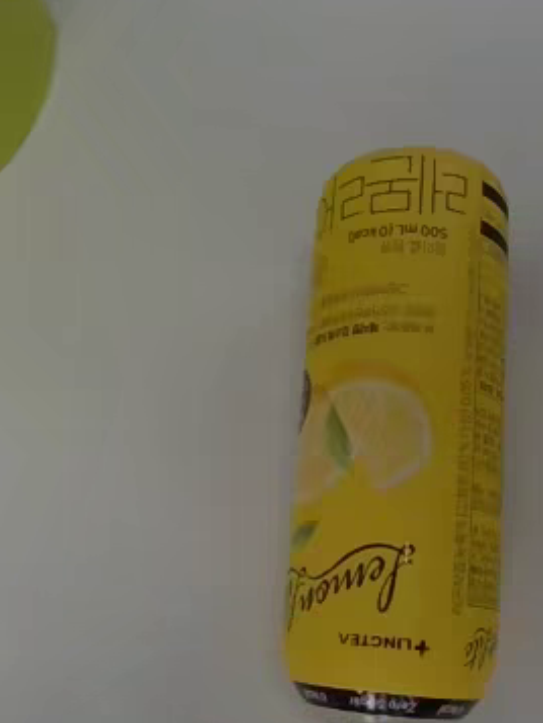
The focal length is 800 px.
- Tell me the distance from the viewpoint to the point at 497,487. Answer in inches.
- 8.9 in
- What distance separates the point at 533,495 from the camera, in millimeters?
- 258 mm
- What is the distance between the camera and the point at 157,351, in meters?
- 0.317 m
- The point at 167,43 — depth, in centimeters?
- 37.3 cm
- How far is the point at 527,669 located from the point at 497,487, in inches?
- 2.5 in
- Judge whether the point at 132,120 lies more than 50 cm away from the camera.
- no
